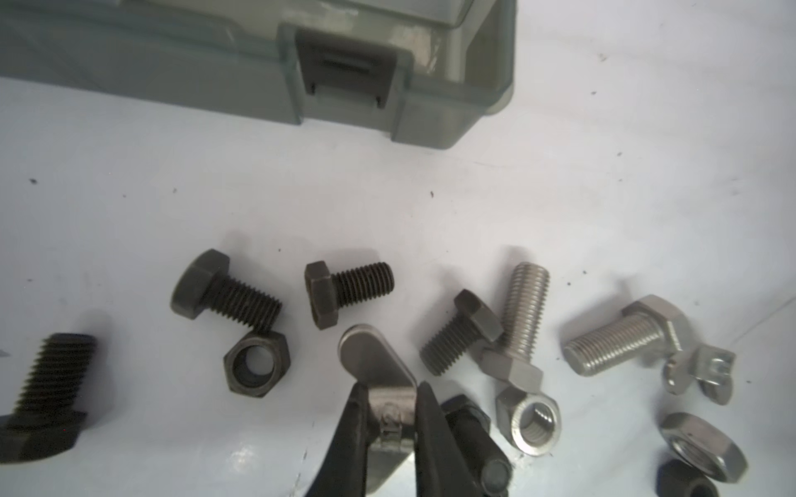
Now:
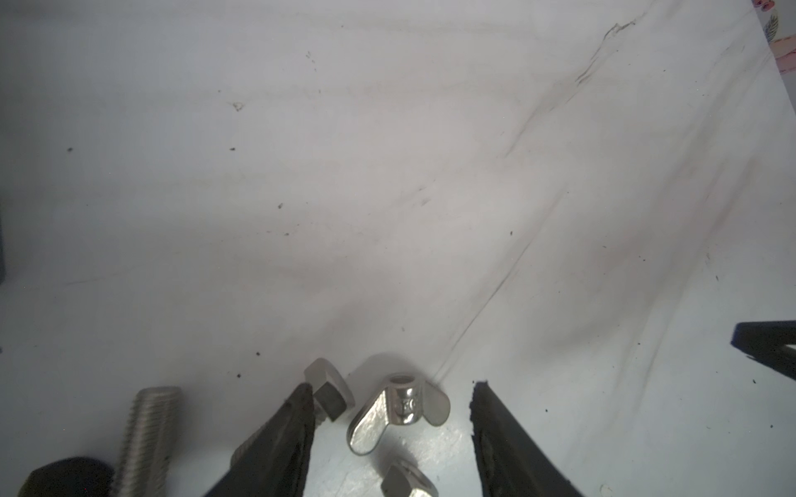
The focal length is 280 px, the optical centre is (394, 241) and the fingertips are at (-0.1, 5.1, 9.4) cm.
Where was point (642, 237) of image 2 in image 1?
out of view
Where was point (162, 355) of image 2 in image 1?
[522, 243]
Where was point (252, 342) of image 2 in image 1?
[581, 261]
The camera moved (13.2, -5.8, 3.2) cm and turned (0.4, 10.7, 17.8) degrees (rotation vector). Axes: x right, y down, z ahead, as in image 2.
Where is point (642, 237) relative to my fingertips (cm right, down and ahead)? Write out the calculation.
Same point in image 1: out of view, so can't triangulate
Estimated depth ≈ 21.8 cm
Right of the camera = (x - centre x) × depth / focal length = (642 - 394) × 21.8 / 280 = 19.3 cm
Down from the camera = (y - centre y) × depth / focal length = (237 - 241) × 21.8 / 280 = -0.3 cm
Offset = (right, down, depth) - fingertips = (19.3, -0.3, 21.8) - (-0.1, 5.1, 9.4) = (19.4, -5.4, 12.4) cm
Is that point where the fingertips would close? no
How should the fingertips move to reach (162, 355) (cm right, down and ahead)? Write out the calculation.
Same point in image 1: (522, 243)
Lens distortion: small
Corrected for the turn = (522, 243) rotated by (-0.4, -10.7, -17.8) degrees = (459, 216)
Shift in x = 459 - 162 = 297 px
Pixels from centre = 459 - 394 = 65 px
Depth = (focal length × move right - pixels from centre × move ahead) / shift = (280 × 13.2 - 65 × 3.2) / 297 = (3696 - 208) / 297 = 3488 / 297 = 11.7 cm
Right of the camera ≈ -9.7 cm
Down from the camera ≈ 4.5 cm
Offset = (right, down, depth) - fingertips = (-9.7, 4.5, 11.7) - (-0.1, 5.1, 9.4) = (-9.6, -0.6, 2.3) cm
Is that point where the fingertips would close? no
